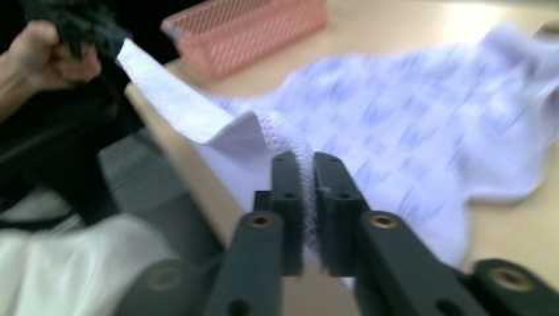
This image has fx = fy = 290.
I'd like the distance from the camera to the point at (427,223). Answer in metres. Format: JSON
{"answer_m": 0.23}
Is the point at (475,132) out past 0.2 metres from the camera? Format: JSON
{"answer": true}
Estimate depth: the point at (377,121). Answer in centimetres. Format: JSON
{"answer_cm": 33}
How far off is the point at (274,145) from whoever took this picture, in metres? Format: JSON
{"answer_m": 0.12}
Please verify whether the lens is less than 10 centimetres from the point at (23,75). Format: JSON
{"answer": false}
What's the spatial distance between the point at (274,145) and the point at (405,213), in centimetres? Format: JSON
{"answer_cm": 16}
